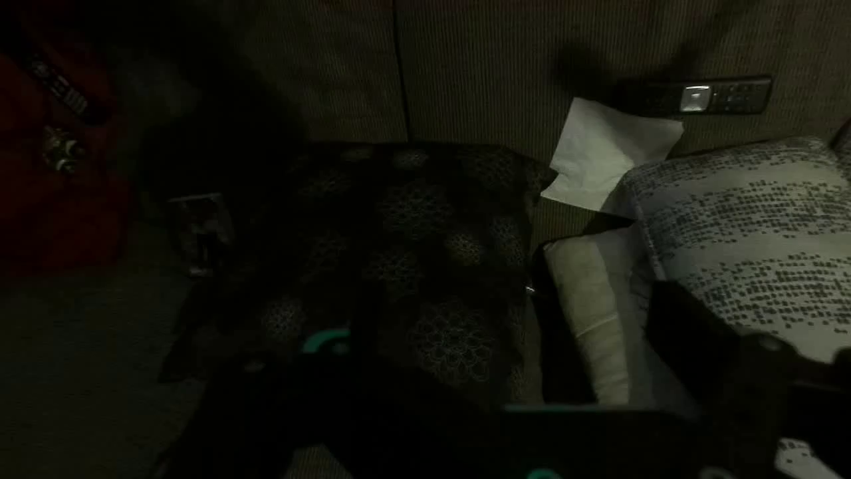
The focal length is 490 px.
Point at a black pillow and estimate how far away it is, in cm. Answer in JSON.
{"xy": [415, 212], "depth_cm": 62.6}
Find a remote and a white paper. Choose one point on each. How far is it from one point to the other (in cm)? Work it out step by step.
Remote: pixel (725, 96), depth ~ 65.9 cm
White paper: pixel (599, 156), depth ~ 73.1 cm
Gap in the image plane ~ 16.0 cm
Depth gap = 73.1 - 65.9 = 7.2 cm
Total distance = sqrt(gap in the image plane**2 + depth gap**2) = sqrt(16.0**2 + 7.2**2) = 17.5 cm
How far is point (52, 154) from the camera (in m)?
0.851
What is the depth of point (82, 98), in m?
0.815
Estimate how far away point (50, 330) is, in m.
0.901
